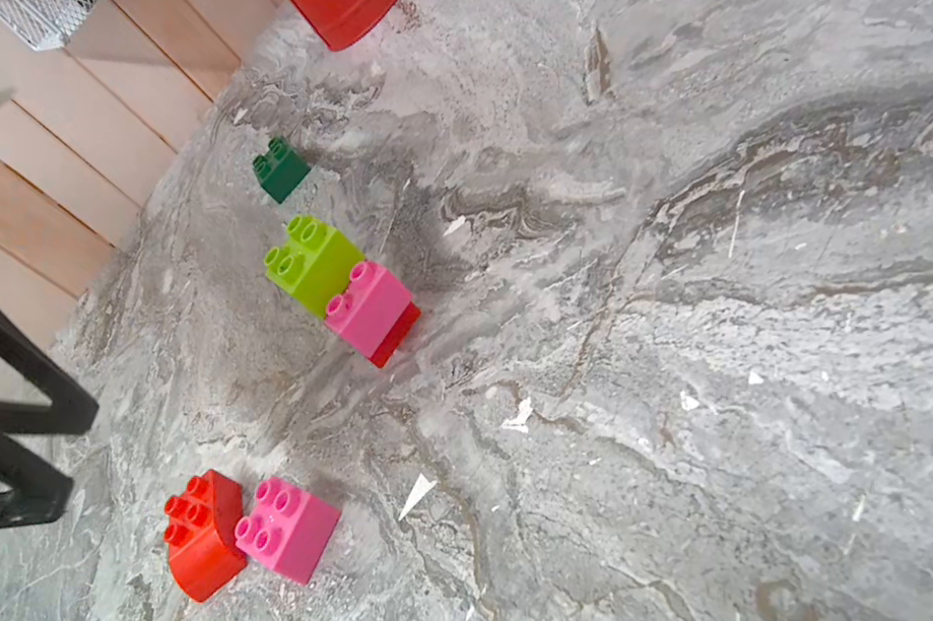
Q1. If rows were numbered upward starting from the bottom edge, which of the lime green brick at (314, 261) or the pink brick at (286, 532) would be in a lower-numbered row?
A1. The pink brick

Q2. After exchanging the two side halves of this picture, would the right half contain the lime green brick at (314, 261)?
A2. Yes

